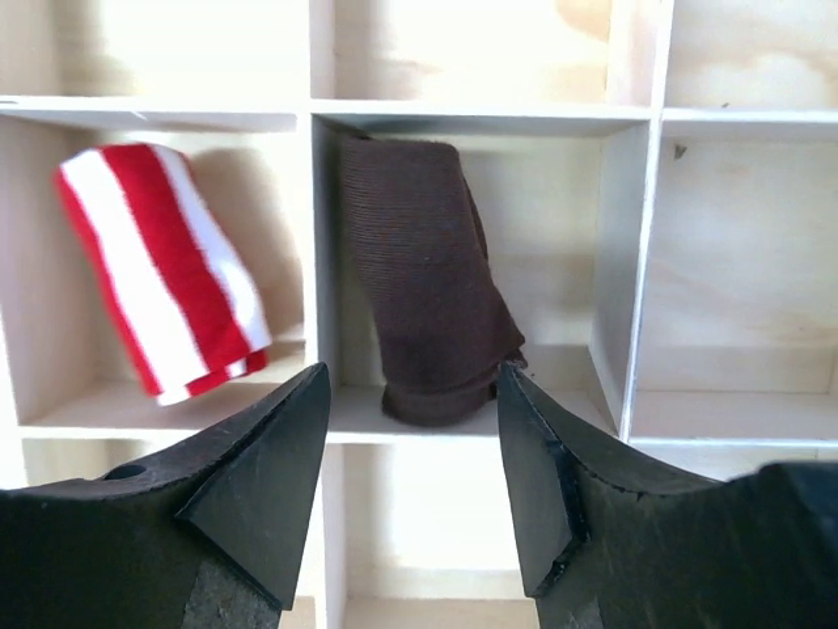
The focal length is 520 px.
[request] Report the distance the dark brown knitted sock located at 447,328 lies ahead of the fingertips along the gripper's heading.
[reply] 23 millimetres
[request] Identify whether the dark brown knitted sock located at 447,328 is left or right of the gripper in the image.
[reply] right
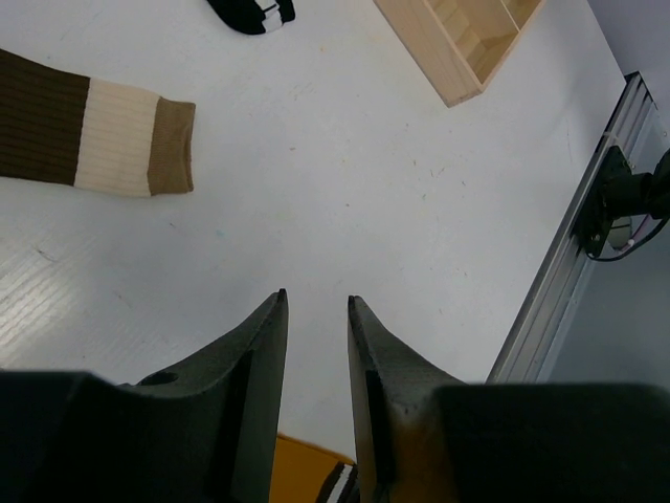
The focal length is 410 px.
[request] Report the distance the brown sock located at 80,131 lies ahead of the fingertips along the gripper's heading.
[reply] 159 millimetres
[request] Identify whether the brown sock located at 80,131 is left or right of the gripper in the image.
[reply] left
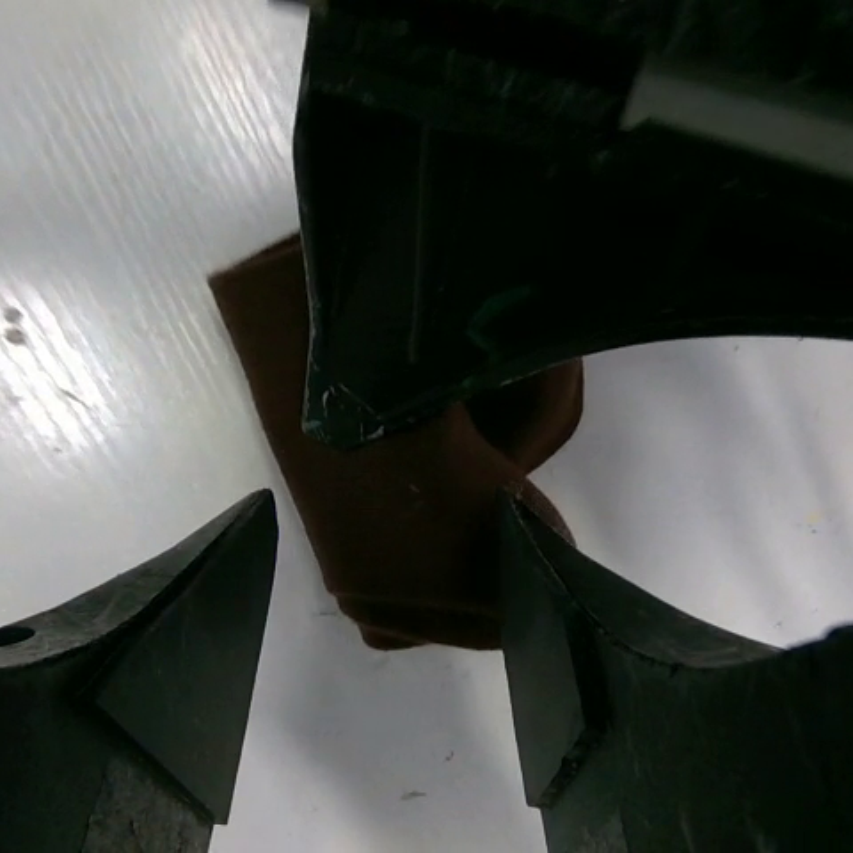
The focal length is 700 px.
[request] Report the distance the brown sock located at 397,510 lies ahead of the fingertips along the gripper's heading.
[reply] 6 millimetres
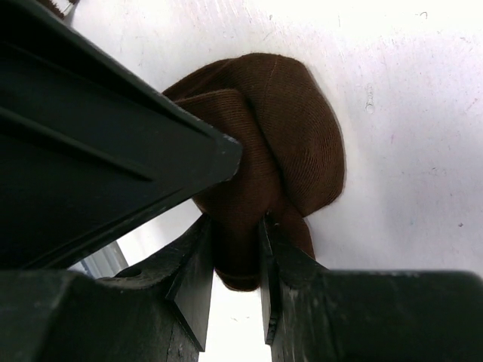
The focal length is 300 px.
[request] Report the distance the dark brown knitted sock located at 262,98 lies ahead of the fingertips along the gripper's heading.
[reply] 21 millimetres
